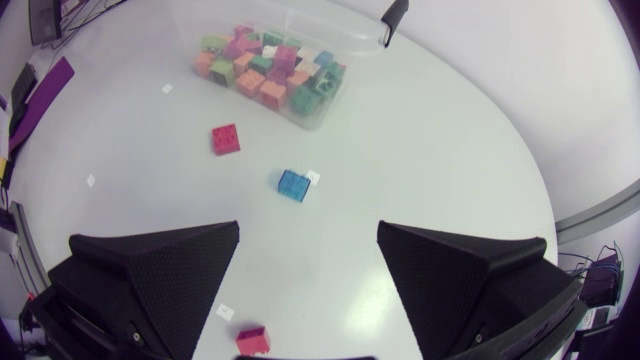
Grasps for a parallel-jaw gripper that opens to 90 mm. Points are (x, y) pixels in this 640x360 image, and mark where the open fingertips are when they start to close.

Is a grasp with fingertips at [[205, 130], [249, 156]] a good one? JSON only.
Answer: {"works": true}

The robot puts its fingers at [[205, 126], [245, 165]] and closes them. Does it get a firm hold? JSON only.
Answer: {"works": true}

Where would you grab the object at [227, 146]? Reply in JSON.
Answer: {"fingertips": [[206, 131], [250, 153]]}

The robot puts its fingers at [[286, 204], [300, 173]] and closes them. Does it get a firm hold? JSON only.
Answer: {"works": true}

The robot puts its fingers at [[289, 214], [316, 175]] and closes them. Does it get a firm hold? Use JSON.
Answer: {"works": true}

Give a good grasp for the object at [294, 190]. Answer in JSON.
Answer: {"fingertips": [[285, 212], [300, 167]]}

